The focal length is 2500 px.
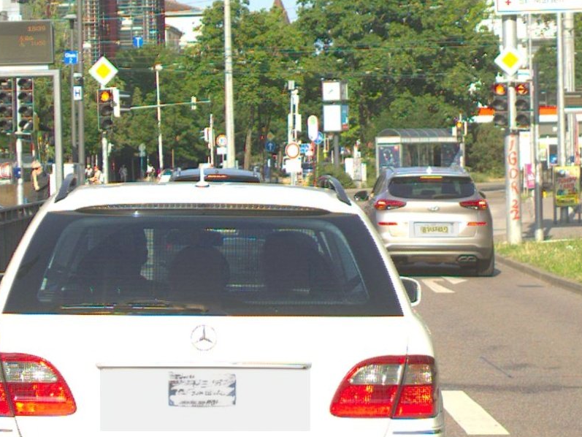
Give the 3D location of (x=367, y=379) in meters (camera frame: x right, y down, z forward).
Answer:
(0.25, 0.53, 8.26)

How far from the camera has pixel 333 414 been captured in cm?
825

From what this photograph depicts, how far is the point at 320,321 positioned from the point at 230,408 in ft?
1.44

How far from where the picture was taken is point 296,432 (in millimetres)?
8351

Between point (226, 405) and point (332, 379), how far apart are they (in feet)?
1.21

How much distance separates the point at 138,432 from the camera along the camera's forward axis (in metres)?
8.18

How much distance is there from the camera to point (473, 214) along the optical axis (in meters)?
36.4

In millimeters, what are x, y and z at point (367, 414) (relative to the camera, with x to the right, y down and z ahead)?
(254, 645, 8304)

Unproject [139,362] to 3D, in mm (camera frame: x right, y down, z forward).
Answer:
(-496, 468, 8178)

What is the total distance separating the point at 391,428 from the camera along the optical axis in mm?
8280

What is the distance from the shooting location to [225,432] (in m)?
8.37

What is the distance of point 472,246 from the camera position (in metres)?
36.4

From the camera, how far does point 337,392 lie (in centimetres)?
820

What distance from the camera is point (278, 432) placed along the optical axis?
8.34 m

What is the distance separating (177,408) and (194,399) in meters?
0.06
